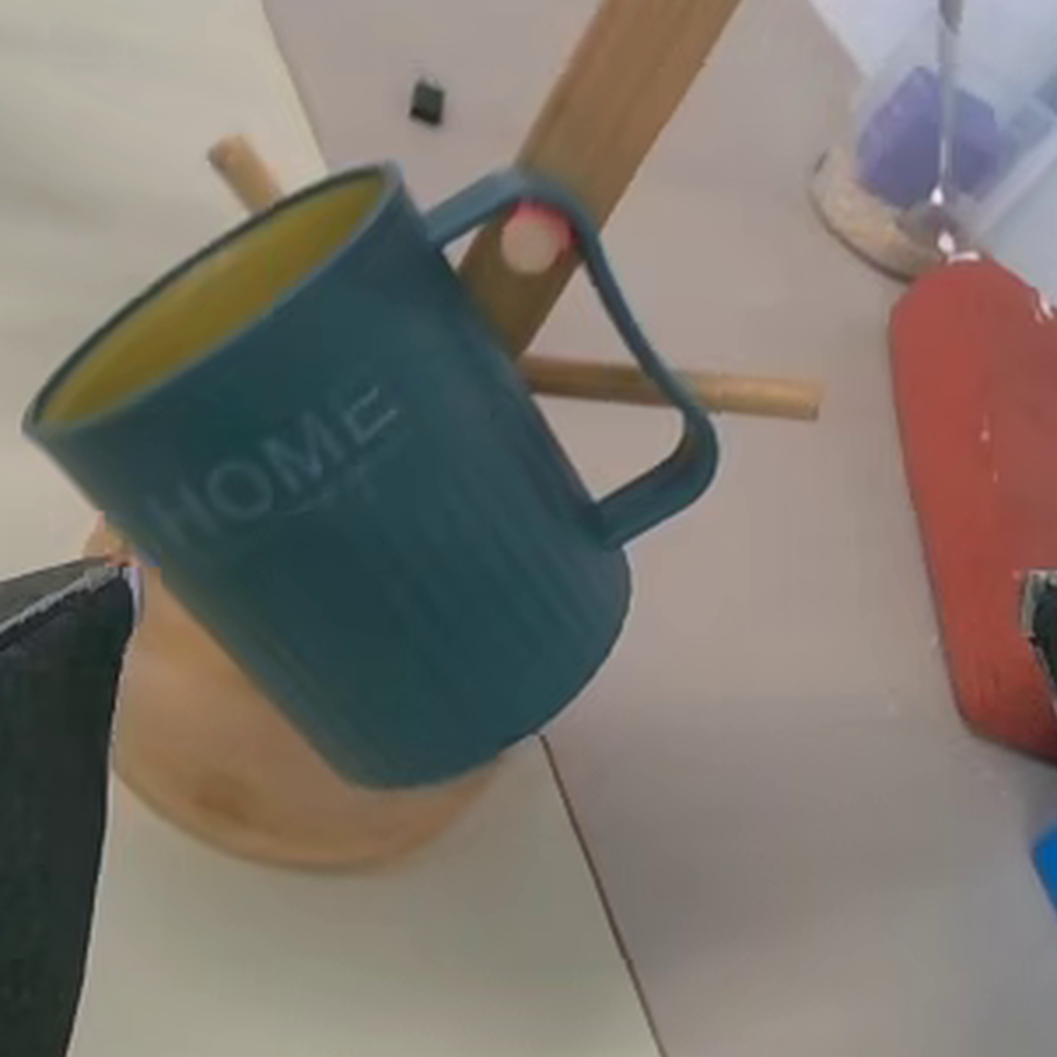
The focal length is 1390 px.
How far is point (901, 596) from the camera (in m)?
0.519
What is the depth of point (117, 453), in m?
0.221
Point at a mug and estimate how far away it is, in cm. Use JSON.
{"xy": [306, 421], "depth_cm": 22.0}
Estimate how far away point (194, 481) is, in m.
0.222
